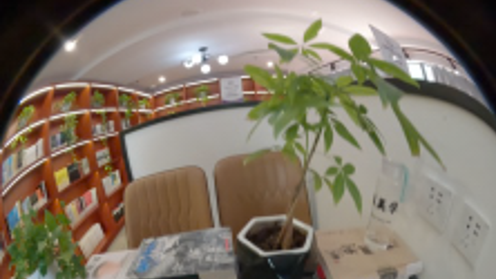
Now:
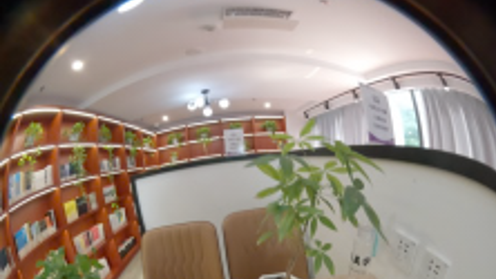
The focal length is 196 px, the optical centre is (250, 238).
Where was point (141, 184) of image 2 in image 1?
[130, 138]
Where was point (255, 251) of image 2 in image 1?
[251, 199]
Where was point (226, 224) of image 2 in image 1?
[218, 169]
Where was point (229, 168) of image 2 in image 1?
[224, 115]
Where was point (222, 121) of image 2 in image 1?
[221, 80]
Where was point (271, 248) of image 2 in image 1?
[270, 198]
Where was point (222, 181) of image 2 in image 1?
[217, 129]
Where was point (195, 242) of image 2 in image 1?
[181, 190]
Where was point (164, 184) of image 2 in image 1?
[154, 135]
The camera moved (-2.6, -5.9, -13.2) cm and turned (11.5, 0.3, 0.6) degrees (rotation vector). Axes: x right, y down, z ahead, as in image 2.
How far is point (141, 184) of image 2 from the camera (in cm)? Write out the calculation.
Match in image 1: (130, 138)
Lens distortion: too large to triangulate
Depth by eye ≈ 130.3 cm
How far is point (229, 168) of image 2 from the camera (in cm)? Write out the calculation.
Match in image 1: (224, 115)
Lens distortion: too large to triangulate
Depth by eye ≈ 135.9 cm
